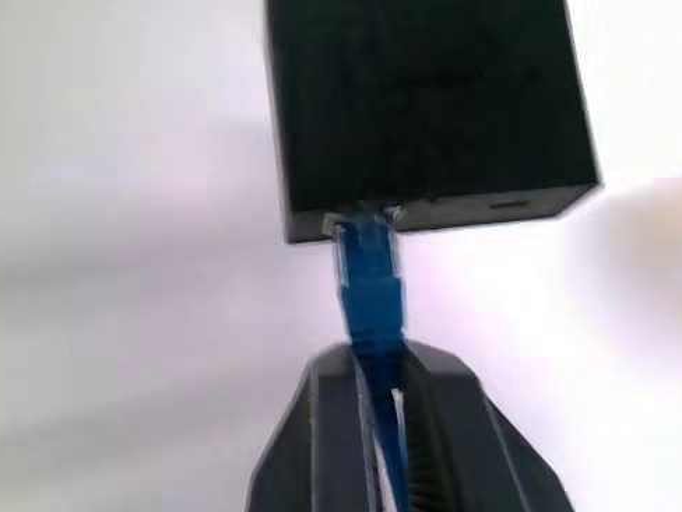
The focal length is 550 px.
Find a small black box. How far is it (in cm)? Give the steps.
Position in the image: (433, 107)
Opposite edges: (277, 121), (581, 91)
Span in the image = √((581 − 277)² + (121 − 91)²) = 305 px
Real span ≈ 5.0 cm
Distance from the camera = focal length × real span / span in the image = 550 × 5.0 / 305 = 9.0 cm
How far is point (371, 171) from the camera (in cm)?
8.8
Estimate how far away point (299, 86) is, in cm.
8.8
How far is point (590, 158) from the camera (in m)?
0.09
